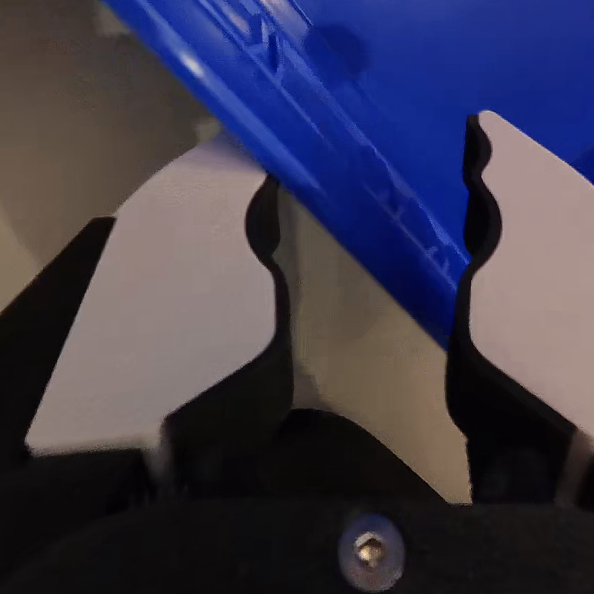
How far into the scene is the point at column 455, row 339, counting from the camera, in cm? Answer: 7.8 centimeters
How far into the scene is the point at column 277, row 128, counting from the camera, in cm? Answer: 10.4 centimeters
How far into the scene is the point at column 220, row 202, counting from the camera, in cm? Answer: 9.8 centimeters
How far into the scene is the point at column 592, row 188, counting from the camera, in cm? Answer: 9.3 centimeters
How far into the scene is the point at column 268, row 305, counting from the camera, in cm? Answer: 8.1 centimeters
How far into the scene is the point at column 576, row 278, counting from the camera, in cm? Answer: 8.0 centimeters
